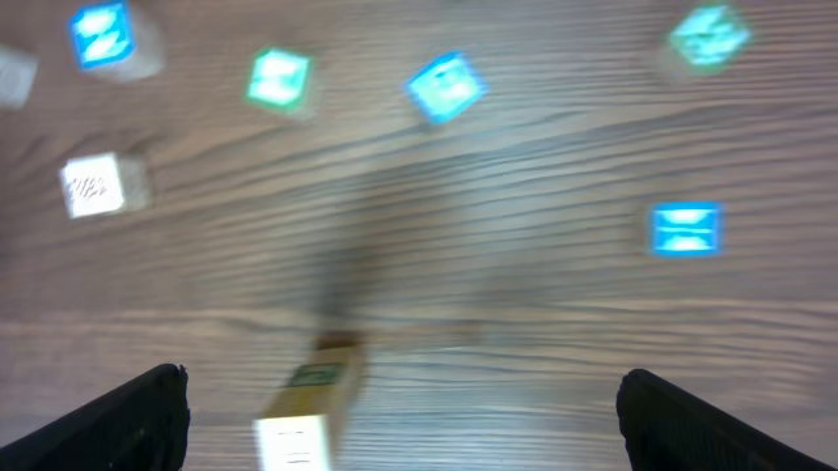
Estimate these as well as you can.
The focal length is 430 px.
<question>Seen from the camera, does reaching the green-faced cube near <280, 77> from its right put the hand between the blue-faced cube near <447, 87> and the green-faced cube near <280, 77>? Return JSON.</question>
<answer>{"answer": "yes"}</answer>
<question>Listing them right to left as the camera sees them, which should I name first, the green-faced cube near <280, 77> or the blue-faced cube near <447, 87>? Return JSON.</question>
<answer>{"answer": "the blue-faced cube"}</answer>
